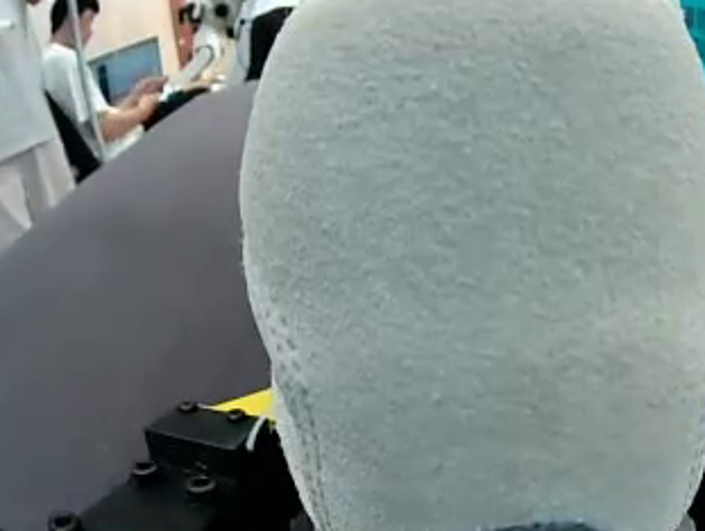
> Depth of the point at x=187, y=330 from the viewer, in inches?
The depth is 8.4 in.
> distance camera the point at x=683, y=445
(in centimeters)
Roughly 4.8 cm from the viewpoint.
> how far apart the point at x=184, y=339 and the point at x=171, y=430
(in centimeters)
My estimate is 13.4 cm.
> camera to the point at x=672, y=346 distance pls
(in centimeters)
Close to 4.7 cm.
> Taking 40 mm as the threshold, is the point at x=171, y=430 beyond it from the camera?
Yes
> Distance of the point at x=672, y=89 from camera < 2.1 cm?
No
